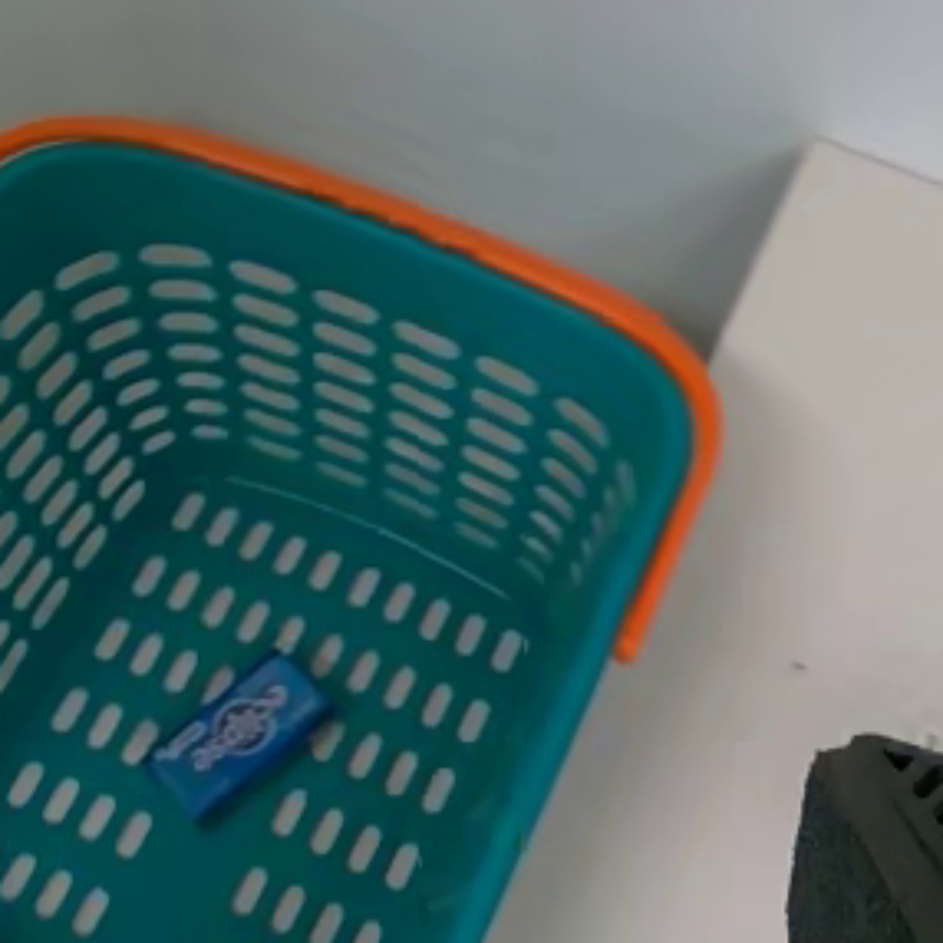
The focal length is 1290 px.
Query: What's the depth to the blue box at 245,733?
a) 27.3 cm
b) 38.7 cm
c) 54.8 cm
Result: c) 54.8 cm
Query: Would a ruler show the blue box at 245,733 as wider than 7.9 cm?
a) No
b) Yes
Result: a) No
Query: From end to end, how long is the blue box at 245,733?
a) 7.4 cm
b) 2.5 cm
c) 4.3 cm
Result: a) 7.4 cm
